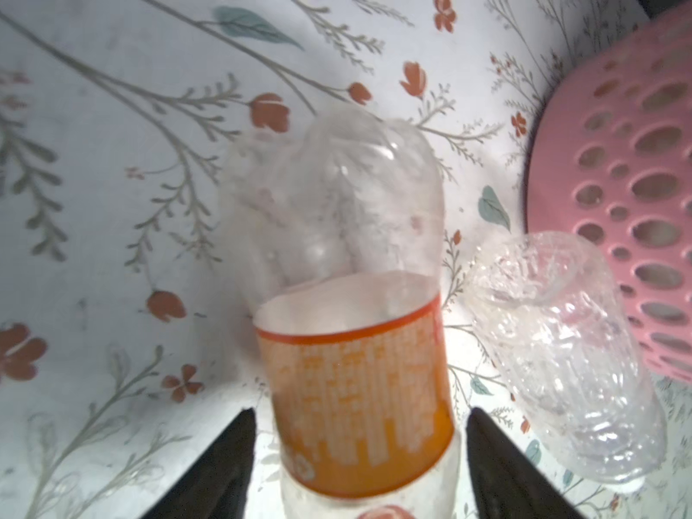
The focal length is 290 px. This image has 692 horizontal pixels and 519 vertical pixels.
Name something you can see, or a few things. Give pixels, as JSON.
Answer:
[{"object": "orange label", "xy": [349, 314]}, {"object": "white cap", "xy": [626, 486]}]

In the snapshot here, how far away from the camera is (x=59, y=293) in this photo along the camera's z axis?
0.090 meters

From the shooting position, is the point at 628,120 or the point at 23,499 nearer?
the point at 23,499

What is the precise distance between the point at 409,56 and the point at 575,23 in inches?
6.04

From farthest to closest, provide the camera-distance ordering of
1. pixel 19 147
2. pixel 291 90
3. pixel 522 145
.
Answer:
1. pixel 522 145
2. pixel 291 90
3. pixel 19 147

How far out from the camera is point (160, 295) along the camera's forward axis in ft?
0.331

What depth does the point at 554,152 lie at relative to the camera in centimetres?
15.9

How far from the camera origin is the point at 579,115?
5.94 inches

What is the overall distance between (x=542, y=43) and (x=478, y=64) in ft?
0.208

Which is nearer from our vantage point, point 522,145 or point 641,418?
point 641,418

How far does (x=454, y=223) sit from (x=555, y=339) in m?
0.070

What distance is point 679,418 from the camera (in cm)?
30.6

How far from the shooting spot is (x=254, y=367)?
0.375 ft

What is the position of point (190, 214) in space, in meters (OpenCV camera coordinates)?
(-0.053, -0.015, 0.104)

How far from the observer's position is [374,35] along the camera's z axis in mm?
130

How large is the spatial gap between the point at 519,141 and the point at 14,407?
0.244 meters

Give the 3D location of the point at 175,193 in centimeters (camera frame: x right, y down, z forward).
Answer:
(-5.7, -2.1, 10.2)

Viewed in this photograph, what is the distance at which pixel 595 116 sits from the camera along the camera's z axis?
0.142 metres
